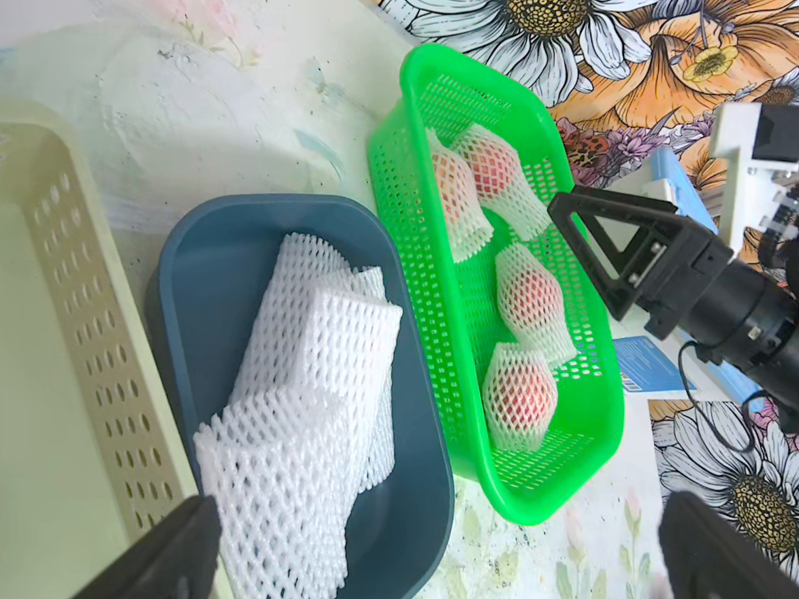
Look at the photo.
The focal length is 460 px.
**Looking at this image, if the gripper moves 0.1 metres forward, will the fingertips travel beyond the dark blue bin at [222, 247]?
(A) Yes
(B) No**
B

**Hey, the gripper's getting a bit close to the dark blue bin at [222, 247] — which way should it scoot sideways to line up?
(A) left
(B) right**
A

